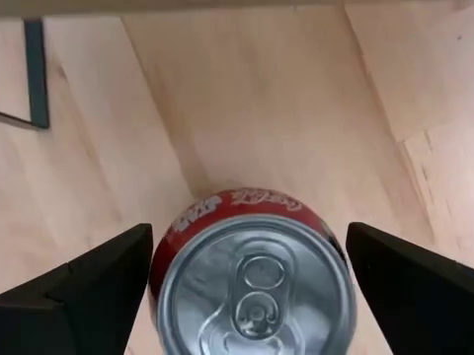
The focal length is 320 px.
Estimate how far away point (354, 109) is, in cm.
20.9
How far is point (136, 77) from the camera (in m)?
0.20
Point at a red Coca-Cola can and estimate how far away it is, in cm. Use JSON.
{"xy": [251, 289], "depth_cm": 8.4}
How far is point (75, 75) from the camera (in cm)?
20.1
